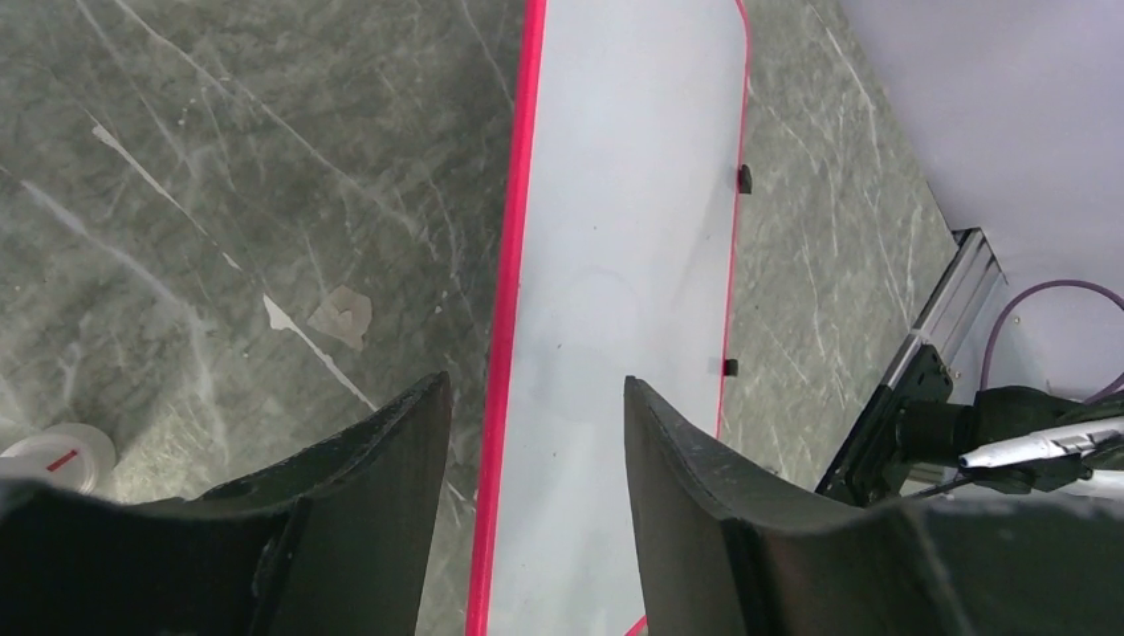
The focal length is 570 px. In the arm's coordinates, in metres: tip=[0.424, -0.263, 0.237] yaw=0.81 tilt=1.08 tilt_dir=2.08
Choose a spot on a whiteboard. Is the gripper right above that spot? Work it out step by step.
Whiteboard: at (623, 265)
Where the gripper would land: (480, 387)
Error right in the image ≈ 0.083 m
Error up in the image ≈ 0.057 m
Image right, in the arm's axes = (cos(yaw), sin(yaw)) = (cos(0.81), sin(0.81)) = (0.689, 0.724)
Image up, in the arm's axes = (-sin(yaw), cos(yaw)) = (-0.724, 0.689)
Move = error right × image right + error up × image up = 0.083 × (0.689, 0.724) + 0.057 × (-0.724, 0.689) = (0.016, 0.099) m
Goal = tip + move = (0.424, -0.263) + (0.016, 0.099) = (0.440, -0.164) m
Distance to move = √(0.016² + 0.099²) = 0.100 m
Lined up (within 0.02 m)? 0.100 ≥ 0.02, so no
